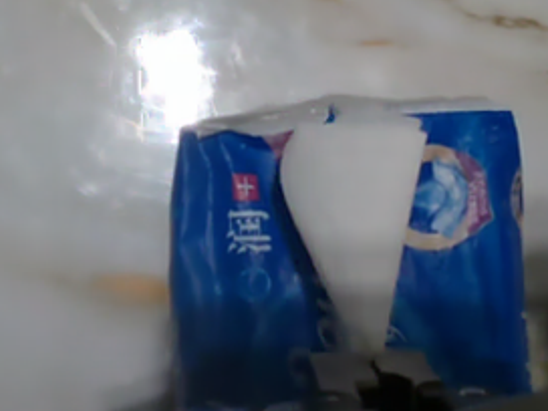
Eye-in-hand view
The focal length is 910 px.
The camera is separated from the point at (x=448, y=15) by 304 millimetres.
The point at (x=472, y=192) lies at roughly 262 millimetres from the camera.
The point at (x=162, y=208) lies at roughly 296 millimetres from the camera.
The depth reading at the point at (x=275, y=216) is 260 millimetres.
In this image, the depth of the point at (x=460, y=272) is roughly 262 millimetres.
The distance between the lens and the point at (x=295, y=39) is 299 millimetres.
